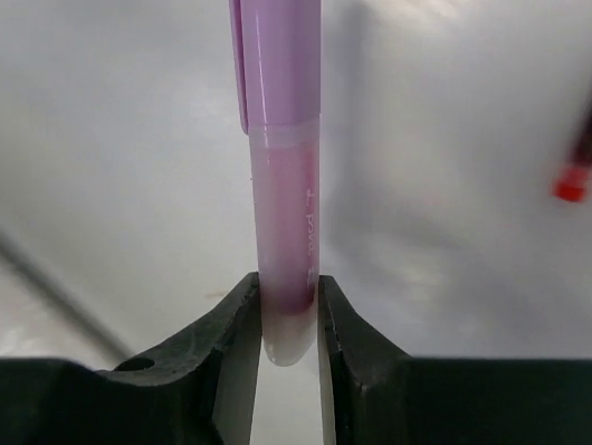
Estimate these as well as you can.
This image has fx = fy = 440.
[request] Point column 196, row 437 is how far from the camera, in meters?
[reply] 0.067 meters
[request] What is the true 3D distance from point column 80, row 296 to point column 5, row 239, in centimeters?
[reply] 5.3 centimeters
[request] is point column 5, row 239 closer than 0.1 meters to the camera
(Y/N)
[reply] N
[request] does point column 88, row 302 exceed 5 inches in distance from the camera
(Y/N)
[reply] Y
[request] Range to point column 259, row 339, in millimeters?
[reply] 148 millimeters
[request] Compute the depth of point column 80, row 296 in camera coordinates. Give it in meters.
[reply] 0.233 meters
